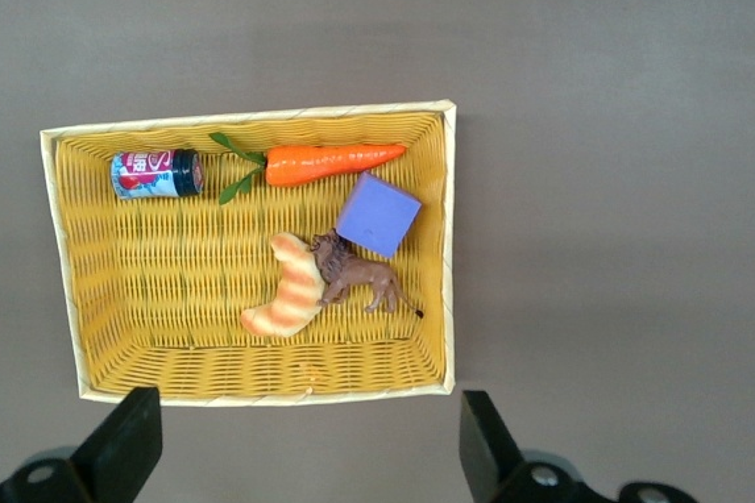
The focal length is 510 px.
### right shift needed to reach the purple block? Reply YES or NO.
YES

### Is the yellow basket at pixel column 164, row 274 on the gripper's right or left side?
left

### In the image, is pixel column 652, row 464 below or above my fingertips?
below

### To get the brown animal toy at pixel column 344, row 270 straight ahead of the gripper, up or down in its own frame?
down

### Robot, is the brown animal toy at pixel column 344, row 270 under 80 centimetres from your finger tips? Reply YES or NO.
YES

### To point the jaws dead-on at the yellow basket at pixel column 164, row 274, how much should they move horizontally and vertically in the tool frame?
19.0 centimetres left, 5.0 centimetres down

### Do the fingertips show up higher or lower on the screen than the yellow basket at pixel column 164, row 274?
lower

